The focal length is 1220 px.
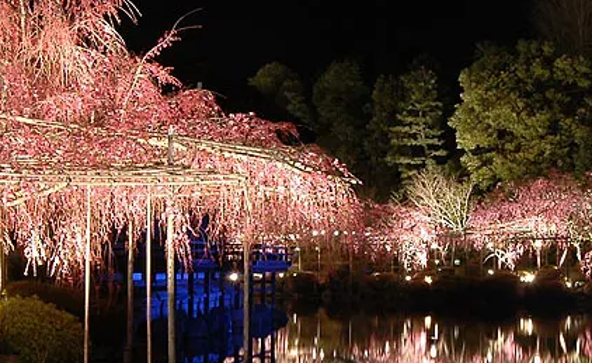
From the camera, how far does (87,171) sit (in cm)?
1313

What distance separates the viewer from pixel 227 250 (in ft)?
103

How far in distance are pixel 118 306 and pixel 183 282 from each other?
32.0ft

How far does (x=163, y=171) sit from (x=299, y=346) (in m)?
10.1

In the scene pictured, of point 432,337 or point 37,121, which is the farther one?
point 432,337

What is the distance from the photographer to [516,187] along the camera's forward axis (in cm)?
3738

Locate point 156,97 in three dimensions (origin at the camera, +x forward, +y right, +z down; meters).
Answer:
(16.31, -1.81, -1.10)

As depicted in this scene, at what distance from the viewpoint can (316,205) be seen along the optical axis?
14569mm

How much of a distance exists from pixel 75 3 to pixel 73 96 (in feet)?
7.27

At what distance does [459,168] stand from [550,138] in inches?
165

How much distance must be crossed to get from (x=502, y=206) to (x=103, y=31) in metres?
22.7

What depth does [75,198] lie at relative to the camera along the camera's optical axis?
15902 mm

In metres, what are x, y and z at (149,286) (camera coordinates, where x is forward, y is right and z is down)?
(15.76, -1.85, 1.34)

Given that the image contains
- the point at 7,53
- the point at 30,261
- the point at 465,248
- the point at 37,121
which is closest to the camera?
the point at 37,121

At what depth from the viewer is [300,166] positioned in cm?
1323

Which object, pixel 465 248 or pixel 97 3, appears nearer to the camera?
pixel 97 3

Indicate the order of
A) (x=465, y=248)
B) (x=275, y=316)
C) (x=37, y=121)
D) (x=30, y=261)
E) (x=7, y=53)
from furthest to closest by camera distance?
(x=465, y=248)
(x=275, y=316)
(x=30, y=261)
(x=7, y=53)
(x=37, y=121)

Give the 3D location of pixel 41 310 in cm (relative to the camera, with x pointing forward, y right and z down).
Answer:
(1587, -321, 165)

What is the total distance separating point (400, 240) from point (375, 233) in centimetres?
87

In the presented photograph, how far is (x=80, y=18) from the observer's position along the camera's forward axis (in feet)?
48.2

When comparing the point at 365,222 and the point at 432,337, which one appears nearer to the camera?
the point at 432,337

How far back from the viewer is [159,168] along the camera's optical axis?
12.6 metres

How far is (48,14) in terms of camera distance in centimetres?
1428
